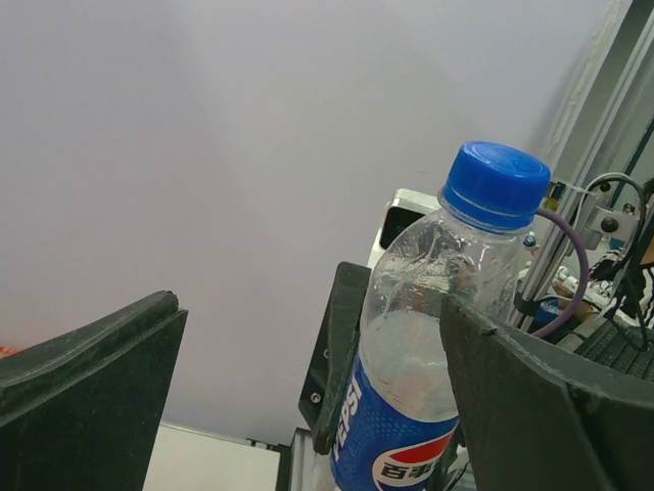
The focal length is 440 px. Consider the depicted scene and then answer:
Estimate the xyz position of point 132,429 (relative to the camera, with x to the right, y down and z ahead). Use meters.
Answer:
(-0.049, 0.047, 0.111)

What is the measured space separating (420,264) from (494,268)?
26 mm

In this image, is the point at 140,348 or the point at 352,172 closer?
the point at 140,348

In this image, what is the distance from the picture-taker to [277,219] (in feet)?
2.498

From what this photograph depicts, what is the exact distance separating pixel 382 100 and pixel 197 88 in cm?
29.4

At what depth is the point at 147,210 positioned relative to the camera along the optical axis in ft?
2.408

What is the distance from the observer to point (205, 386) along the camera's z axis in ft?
2.771

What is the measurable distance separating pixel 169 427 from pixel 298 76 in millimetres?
655

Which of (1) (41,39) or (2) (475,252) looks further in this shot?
(1) (41,39)

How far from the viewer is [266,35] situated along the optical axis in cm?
67.4

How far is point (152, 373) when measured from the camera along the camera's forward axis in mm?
123

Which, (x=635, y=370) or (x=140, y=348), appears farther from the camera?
(x=635, y=370)

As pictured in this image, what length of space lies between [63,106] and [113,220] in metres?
0.189

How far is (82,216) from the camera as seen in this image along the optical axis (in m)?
0.732

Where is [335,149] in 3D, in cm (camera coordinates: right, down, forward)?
(1.4, -15.9, 74.0)

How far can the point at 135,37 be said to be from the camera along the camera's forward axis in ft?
2.144

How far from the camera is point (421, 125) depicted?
74.3cm
